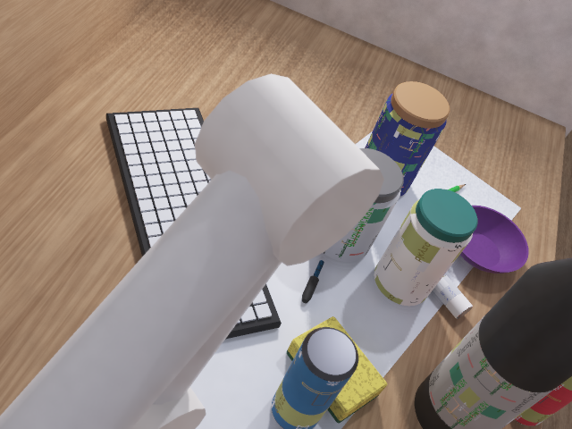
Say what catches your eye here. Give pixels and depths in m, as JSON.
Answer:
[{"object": "bowl", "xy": [495, 243], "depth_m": 0.876}, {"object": "jar", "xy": [425, 246], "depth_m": 0.686}]

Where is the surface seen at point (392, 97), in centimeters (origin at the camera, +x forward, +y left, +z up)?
(79.7, -13.6, 14.9)

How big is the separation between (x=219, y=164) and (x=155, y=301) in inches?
3.24

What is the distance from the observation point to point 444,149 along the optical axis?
0.990m

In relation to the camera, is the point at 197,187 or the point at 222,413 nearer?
the point at 222,413

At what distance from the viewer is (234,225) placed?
1.068 ft

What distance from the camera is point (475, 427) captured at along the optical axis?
623 millimetres

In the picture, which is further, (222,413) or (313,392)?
(222,413)

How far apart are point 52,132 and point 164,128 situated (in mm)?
144

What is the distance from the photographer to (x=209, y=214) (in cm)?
32.9

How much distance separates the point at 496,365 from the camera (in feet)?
1.828

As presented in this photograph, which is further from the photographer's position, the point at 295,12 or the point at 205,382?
the point at 295,12

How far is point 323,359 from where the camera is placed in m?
0.550

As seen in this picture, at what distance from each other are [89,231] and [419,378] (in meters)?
0.421

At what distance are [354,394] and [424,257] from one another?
0.169m

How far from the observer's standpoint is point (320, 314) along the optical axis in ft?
2.427

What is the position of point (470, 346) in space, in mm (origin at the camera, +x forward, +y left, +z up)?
(592, -175, -125)

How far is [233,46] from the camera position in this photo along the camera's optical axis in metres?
1.032
